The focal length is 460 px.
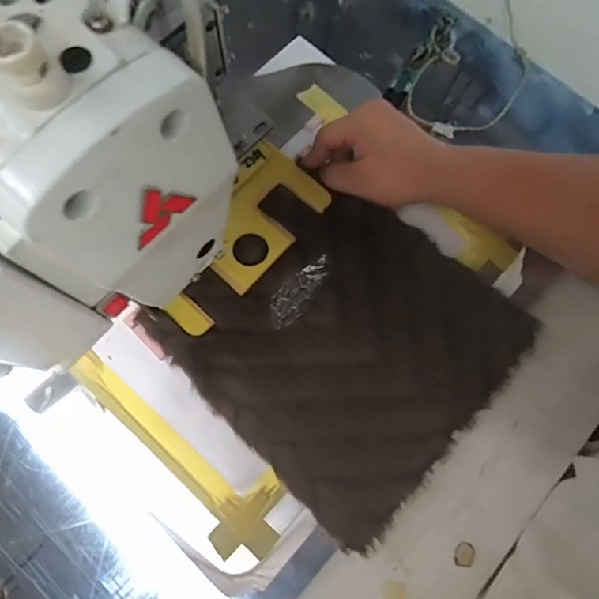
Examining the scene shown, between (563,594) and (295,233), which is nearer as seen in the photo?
(563,594)

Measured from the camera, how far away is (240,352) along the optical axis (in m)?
0.396

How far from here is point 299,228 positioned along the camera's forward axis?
425 millimetres

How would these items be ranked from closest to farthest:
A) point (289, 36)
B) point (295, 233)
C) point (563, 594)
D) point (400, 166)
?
1. point (563, 594)
2. point (400, 166)
3. point (295, 233)
4. point (289, 36)

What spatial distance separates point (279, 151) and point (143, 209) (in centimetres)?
26.2

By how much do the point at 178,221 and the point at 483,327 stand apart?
0.955ft

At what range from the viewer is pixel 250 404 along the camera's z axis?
1.262 ft

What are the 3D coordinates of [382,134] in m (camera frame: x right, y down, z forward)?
(0.066, -0.131, 0.366)

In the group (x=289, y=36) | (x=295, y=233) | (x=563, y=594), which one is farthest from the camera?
(x=289, y=36)

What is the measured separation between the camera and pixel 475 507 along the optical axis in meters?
0.393

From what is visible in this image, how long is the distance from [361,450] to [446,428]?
0.078m

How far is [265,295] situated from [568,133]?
0.376 meters

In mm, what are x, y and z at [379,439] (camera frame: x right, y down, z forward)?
(66, 115, 379)

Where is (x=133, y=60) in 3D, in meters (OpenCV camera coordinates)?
(-0.064, -0.092, 0.177)

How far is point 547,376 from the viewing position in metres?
0.419

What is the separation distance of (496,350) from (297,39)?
1.235 ft

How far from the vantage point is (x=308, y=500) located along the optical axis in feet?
1.201

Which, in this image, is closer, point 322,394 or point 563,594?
point 563,594

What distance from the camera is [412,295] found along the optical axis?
1.349 ft

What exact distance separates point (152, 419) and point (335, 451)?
0.508 feet

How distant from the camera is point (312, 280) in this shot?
0.416 m

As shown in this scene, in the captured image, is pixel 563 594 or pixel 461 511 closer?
pixel 563 594

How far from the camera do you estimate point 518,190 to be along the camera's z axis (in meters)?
0.408
